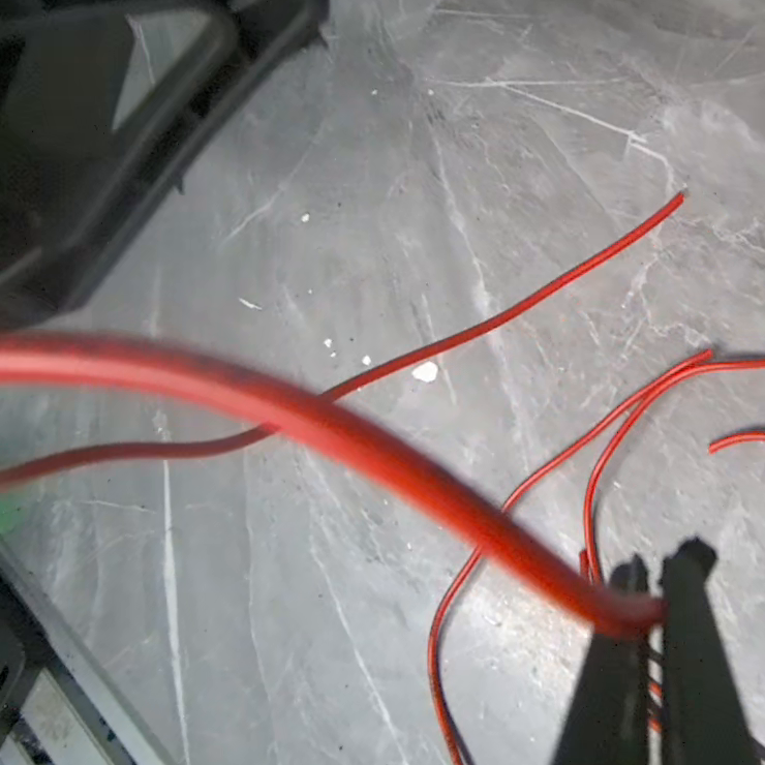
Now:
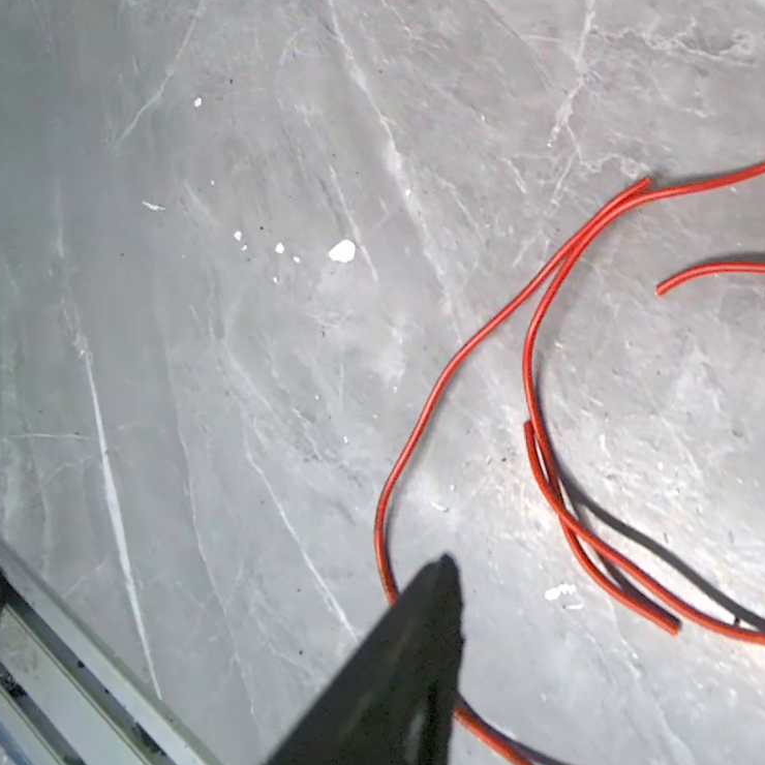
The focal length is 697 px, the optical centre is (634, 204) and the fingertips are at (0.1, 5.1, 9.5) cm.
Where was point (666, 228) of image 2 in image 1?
[720, 395]
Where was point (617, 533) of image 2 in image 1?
[657, 665]
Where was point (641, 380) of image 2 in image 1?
[688, 526]
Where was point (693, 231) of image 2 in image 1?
[743, 400]
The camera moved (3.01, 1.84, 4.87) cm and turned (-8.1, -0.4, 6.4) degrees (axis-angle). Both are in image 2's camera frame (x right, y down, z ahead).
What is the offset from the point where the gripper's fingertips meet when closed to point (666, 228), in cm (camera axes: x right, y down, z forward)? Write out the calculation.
Match in image 1: (720, 395)
Lens distortion: small
With the camera's turn undone = (720, 395) rotated by (8.1, 0.4, -6.4) degrees = (737, 282)
Shift in x = 737 - 666 = 71 px
Pixels from centre = 737 - 634 = 103 px
Depth = (focal length · move right - pixels from centre · move ahead) / shift = (697 · 3.01 - 103 · 4.87) / 71 = (2097.97 - 501.61) / 71 = 1596.36 / 71 = 22.5 cm
Right of the camera = (x - centre x) · depth / focal length = (666 - 634) · 22.5 / 697 = 1.0 cm
Down from the camera = (y - centre y) · depth / focal length = (228 - 204) · 22.5 / 697 = 0.8 cm
From the fingertips = (right, down, depth) - fingertips = (1.0, 0.8, 22.5) - (0.1, 5.1, 9.5) = (0.9, -4.3, 13.0) cm
Would the fingertips close on that exact spot? no
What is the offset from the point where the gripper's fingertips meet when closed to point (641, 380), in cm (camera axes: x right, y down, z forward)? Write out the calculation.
Match in image 1: (688, 526)
Lens distortion: small
With the camera's turn undone = (688, 526) rotated by (8.1, 0.4, -6.4) degrees = (718, 406)
Shift in x = 718 - 641 = 77 px
Pixels from centre = 718 - 634 = 84 px
Depth = (focal length · move right - pixels from centre · move ahead) / shift = (697 · 3.01 - 84 · 4.87) / 77 = (2097.97 - 409.08) / 77 = 1688.89 / 77 = 21.9 cm
Right of the camera ≈ 0.2 cm
Down from the camera ≈ 5.2 cm
From the fingertips = (right, down, depth) - fingertips = (0.2, 5.2, 21.9) - (0.1, 5.1, 9.5) = (0.1, 0.1, 12.4) cm
Would the fingertips close on that exact spot? no
